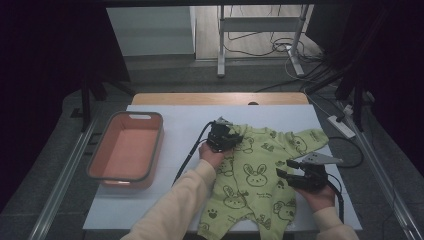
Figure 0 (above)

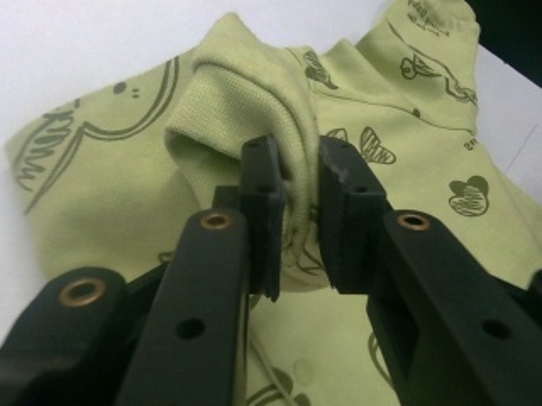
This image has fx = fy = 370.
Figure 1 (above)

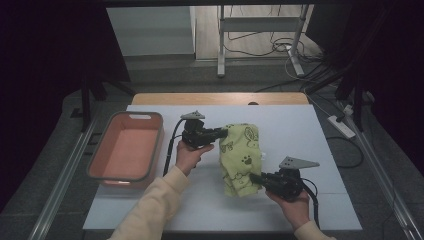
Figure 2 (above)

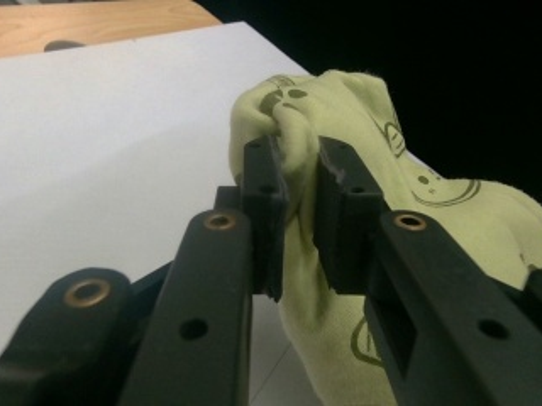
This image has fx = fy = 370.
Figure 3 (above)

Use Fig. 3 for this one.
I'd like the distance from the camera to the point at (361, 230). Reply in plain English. Relative to the camera, the point at (361, 230) sits at a depth of 8.9 cm.
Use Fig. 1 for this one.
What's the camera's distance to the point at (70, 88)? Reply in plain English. Along the camera's viewing axis, the point at (70, 88) is 19.0 cm out.
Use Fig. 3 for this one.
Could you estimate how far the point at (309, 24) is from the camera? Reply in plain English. The depth of the point at (309, 24) is 113.7 cm.
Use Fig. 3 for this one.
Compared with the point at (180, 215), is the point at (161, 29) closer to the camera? no
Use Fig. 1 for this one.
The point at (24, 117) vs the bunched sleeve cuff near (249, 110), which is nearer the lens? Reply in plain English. Of the point at (24, 117) and the bunched sleeve cuff near (249, 110), the camera is closer to the bunched sleeve cuff near (249, 110).
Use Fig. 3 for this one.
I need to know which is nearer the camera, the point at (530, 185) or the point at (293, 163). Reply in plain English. Of the point at (530, 185) and the point at (293, 163), the lower depth value goes to the point at (293, 163).
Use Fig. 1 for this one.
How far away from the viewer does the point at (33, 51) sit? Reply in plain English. The range from the camera to the point at (33, 51) is 19.6 cm.
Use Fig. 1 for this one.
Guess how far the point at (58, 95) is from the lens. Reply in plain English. From the lens, the point at (58, 95) is about 18.6 cm away.
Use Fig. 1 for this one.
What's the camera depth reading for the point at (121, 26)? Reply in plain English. The scene depth at the point at (121, 26) is 22.5 cm.
